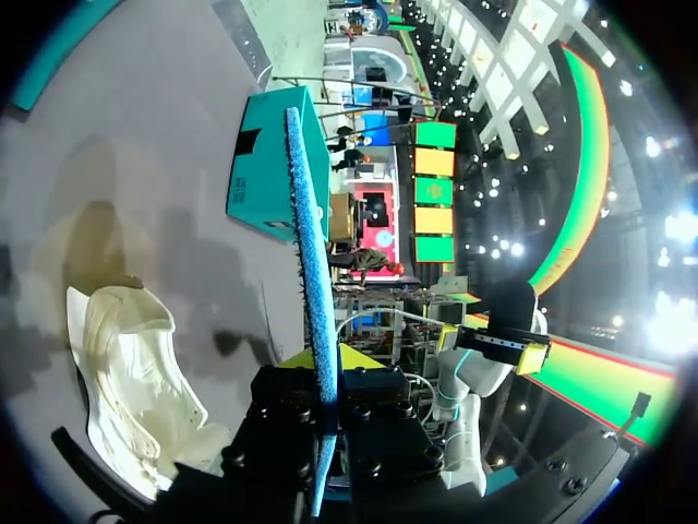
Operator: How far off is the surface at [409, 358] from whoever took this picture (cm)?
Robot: about 244.3 centimetres
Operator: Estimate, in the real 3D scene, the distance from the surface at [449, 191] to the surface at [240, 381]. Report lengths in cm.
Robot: about 782.5 centimetres
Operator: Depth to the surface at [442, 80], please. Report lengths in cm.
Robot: about 570.7 centimetres
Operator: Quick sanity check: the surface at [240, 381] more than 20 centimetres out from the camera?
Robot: yes
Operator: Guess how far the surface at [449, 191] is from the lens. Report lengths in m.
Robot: about 6.769 metres
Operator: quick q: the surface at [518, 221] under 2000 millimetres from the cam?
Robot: no
